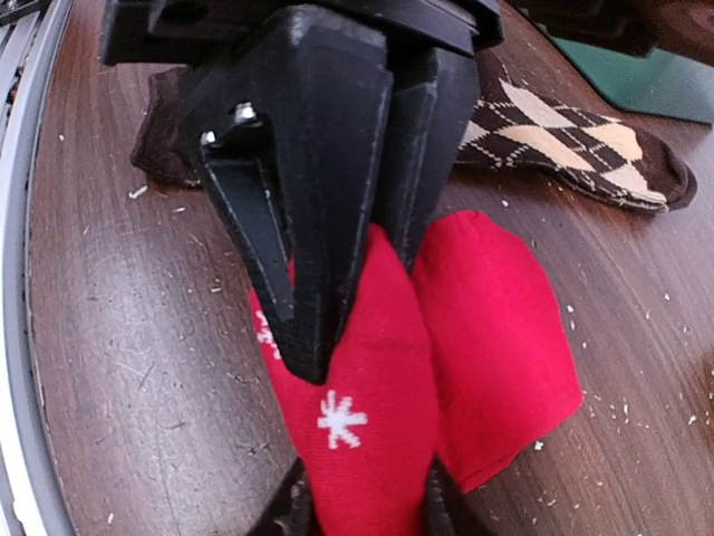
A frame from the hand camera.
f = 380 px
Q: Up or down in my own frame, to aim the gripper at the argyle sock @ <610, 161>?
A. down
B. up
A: B.
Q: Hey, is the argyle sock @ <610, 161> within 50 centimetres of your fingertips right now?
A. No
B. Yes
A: B.
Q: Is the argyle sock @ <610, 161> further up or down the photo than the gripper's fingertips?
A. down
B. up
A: B.
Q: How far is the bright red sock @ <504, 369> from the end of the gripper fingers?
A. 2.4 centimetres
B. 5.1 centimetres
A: B.
